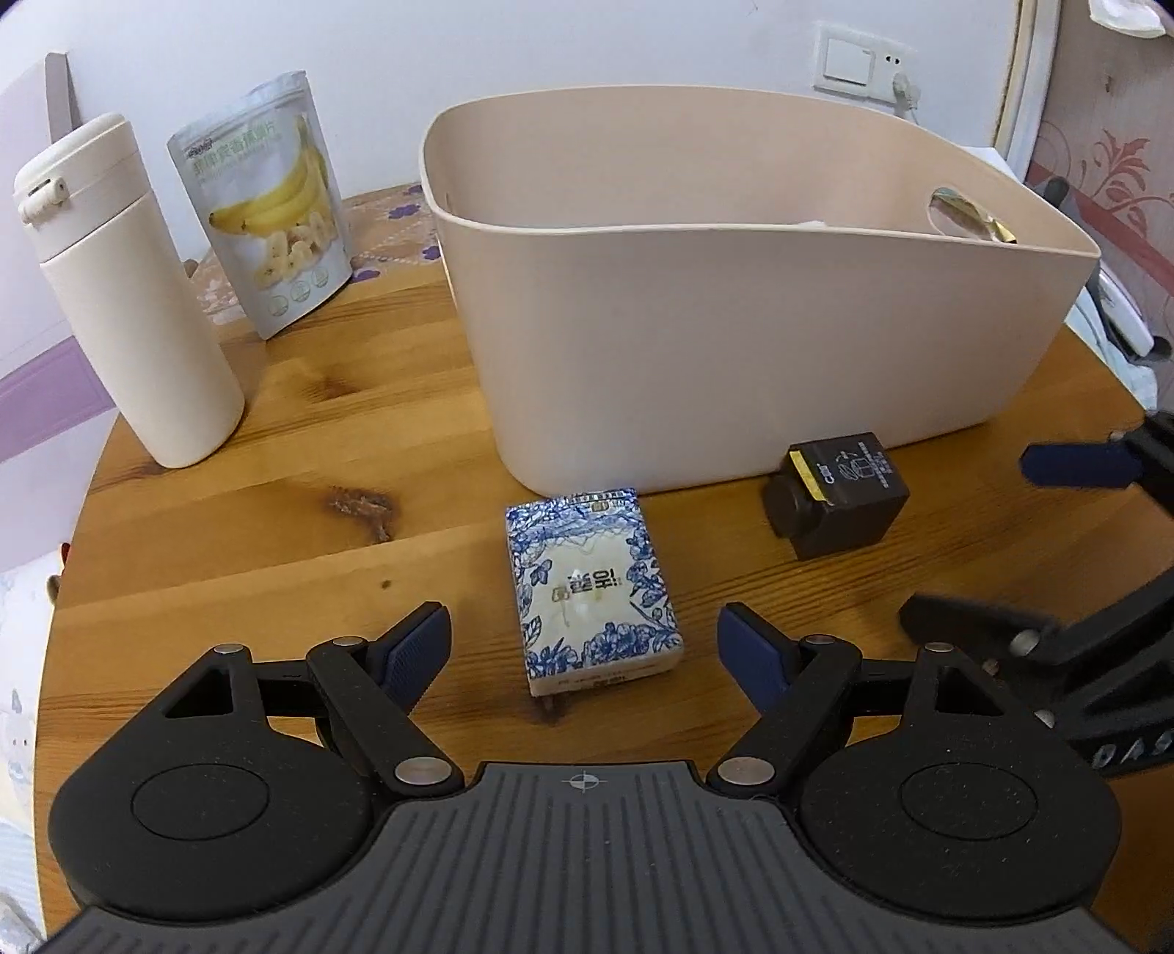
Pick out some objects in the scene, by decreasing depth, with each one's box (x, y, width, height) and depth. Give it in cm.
white wall socket: [812, 23, 104, 80]; 44.8 cm
banana snack pouch: [168, 72, 183, 266]; 24.2 cm
small black box: [762, 432, 146, 128]; 17.4 cm
blue white floral box: [506, 489, 177, 207]; 16.1 cm
beige plastic bin: [420, 87, 678, 408]; 12.6 cm

